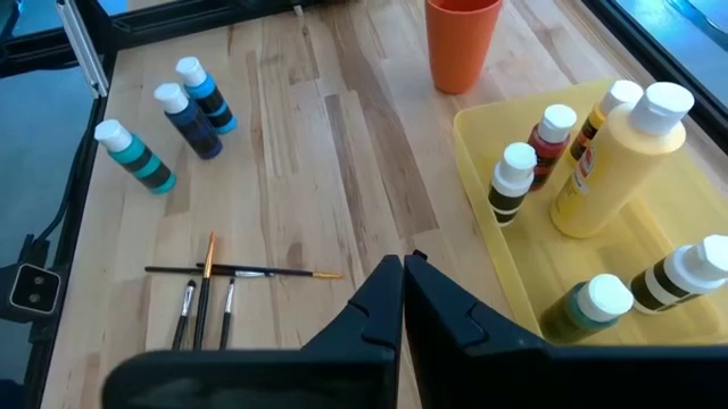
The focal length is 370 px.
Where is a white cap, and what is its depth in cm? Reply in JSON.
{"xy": [666, 102], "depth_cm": 23.1}
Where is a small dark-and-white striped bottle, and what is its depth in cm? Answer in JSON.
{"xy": [512, 181], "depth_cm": 30.9}
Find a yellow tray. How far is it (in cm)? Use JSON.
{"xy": [676, 214], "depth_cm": 36.1}
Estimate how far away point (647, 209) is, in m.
0.368
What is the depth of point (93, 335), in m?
0.363
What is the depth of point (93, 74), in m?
0.543
